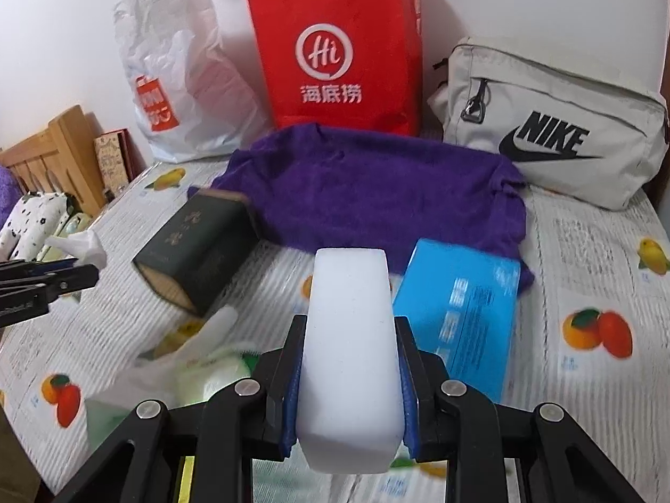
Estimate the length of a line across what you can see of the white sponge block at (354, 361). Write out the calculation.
Actual span: about 2.9 cm
Opposite edges: (302, 361), (398, 361)
Span in the image = 398 - 302 = 96 px
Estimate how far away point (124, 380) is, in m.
0.188
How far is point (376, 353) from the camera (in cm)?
9.5
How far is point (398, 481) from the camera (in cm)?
17.7
